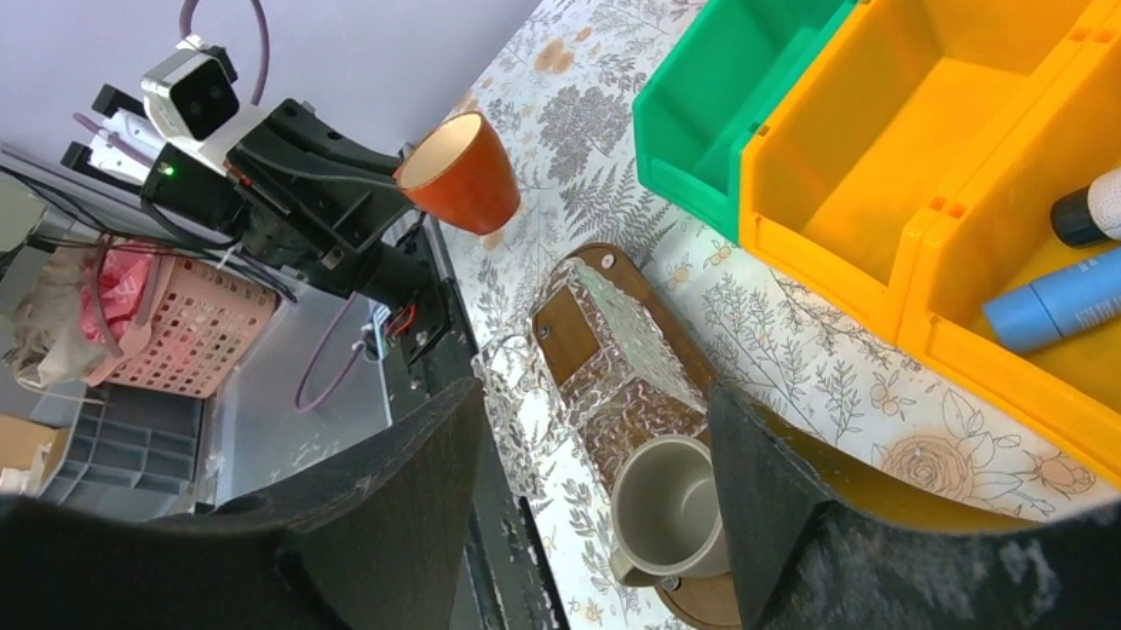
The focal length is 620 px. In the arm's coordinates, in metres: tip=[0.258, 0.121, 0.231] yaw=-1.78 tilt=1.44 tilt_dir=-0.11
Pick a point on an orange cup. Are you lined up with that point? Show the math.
Orange cup: pixel (455, 177)
Where the gripper would land if lowered straight down: (889, 537)
Offset right in the picture ≈ -0.129 m
Offset up in the picture ≈ 0.177 m
Picture right, in the arm's axes = (cos(yaw), sin(yaw)) = (cos(-1.78), sin(-1.78)) = (-0.208, -0.978)
Picture up, in the arm's axes = (-sin(yaw), cos(yaw)) = (0.978, -0.208)
Move = offset right · picture right + offset up · picture up = -0.129 · (-0.208, -0.978) + 0.177 · (0.978, -0.208) = (0.200, 0.089) m
Goal = tip + move = (0.258, 0.121) + (0.200, 0.089) = (0.458, 0.210) m
Length of the move = √(0.200² + 0.089²) = 0.219 m
Lined up (within 0.02 m)? 0.219 ≥ 0.02, so no
